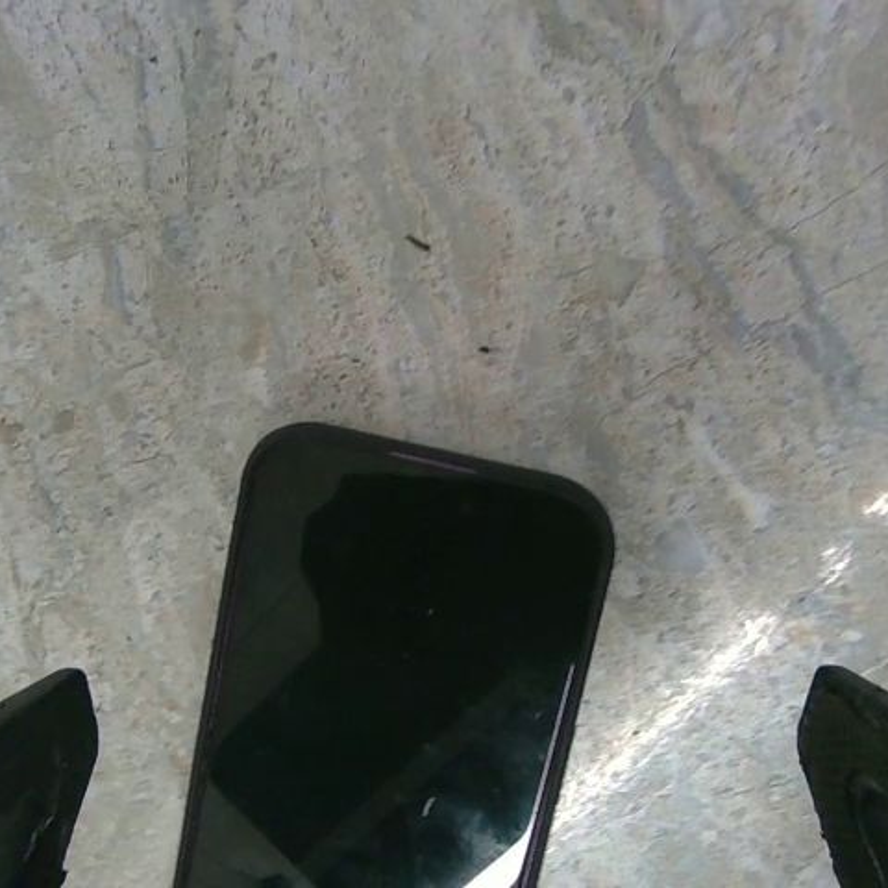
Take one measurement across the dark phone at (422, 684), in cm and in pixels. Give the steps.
Physical span: about 7.7 cm
Edges: (213, 649), (576, 711)
Span in the image = sqrt((576 - 213)^2 + (711 - 649)^2) = 368 px
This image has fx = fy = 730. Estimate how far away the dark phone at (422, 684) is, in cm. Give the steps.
Depth = focal length * physical span / span in the image = 730 * 7.7 / 368 = 15.3 cm
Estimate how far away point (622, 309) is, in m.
0.14
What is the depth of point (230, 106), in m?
0.15
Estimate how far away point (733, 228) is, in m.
0.14
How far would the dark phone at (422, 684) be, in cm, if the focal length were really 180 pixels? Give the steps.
Depth = focal length * physical span / span in the image = 180 * 7.7 / 368 = 3.8 cm
